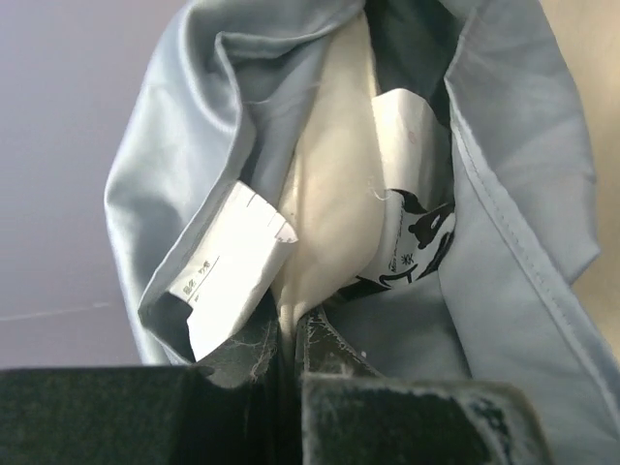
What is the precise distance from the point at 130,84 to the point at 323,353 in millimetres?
570

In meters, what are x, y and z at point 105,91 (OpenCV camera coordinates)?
(-0.288, -0.198, 0.511)

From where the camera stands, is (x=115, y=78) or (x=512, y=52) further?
(x=115, y=78)

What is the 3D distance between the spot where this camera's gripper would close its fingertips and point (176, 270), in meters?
0.049

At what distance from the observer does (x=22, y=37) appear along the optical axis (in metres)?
0.425

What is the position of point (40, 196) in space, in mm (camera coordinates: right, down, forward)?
(-383, -55, 520)

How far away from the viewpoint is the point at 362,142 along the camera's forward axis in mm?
145

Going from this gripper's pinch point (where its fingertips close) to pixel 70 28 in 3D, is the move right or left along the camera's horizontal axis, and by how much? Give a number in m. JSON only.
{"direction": "left", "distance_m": 0.288}

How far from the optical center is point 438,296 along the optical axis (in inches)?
6.33

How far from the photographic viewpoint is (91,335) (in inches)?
23.72

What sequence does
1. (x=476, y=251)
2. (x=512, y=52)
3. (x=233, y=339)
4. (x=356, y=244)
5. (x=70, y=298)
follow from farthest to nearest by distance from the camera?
(x=70, y=298), (x=512, y=52), (x=476, y=251), (x=356, y=244), (x=233, y=339)

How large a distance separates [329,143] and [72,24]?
48.7cm

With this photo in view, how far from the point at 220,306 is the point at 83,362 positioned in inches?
22.40

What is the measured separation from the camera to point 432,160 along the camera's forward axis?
16.9cm

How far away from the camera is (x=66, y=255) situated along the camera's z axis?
1.927 feet

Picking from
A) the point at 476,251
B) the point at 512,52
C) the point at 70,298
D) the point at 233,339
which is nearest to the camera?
the point at 233,339

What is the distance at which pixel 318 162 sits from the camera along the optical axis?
0.432ft

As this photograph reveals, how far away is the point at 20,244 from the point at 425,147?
599 millimetres

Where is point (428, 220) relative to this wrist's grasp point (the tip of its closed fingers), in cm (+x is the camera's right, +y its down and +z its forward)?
(5.6, -3.1, 0.9)

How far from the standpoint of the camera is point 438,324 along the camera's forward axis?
0.533 ft

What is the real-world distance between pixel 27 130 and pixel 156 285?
0.498 m

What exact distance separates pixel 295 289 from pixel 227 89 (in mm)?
70

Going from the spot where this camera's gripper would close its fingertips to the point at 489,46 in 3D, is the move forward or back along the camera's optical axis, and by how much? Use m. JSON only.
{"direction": "forward", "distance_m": 0.035}

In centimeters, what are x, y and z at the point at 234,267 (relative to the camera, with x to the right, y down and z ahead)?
(-2.3, 0.9, 10.8)

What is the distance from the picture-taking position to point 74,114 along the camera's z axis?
49.9 centimetres

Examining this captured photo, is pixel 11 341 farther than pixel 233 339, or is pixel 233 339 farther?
pixel 11 341
